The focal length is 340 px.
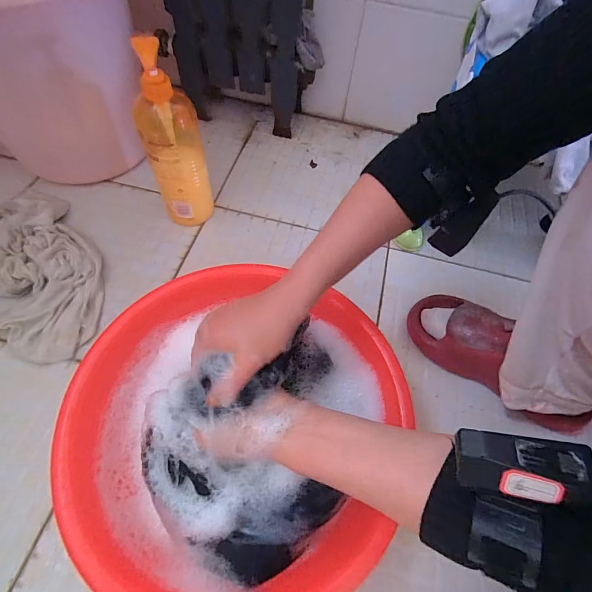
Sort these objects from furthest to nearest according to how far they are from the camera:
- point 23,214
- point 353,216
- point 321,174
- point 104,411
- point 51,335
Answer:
point 321,174, point 23,214, point 51,335, point 104,411, point 353,216

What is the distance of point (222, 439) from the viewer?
0.29 metres

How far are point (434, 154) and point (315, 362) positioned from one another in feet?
0.81

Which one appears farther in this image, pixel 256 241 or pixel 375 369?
pixel 256 241

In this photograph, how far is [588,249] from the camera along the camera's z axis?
0.814ft

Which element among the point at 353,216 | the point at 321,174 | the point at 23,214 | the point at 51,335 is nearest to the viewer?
the point at 353,216

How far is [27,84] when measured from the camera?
446 millimetres

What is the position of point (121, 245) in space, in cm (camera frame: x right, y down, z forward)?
(-28.5, -8.2, 55.7)

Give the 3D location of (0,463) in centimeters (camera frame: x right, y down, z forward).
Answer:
(-33.7, 19.1, 39.1)

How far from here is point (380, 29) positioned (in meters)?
0.60

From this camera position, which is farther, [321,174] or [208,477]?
[321,174]

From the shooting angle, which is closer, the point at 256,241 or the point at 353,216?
the point at 353,216

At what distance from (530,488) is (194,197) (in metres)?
0.52

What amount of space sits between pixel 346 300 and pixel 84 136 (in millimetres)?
491

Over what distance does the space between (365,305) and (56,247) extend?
1.563ft

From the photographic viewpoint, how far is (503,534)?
197 millimetres

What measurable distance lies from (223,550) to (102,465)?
0.476ft

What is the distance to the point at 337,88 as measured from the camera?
718 millimetres

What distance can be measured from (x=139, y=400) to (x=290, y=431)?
8.41 inches

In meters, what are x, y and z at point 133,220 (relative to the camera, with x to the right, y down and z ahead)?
(-0.276, -0.127, 0.579)

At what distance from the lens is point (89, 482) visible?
0.31m

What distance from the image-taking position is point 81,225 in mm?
573

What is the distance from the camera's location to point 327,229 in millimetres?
310
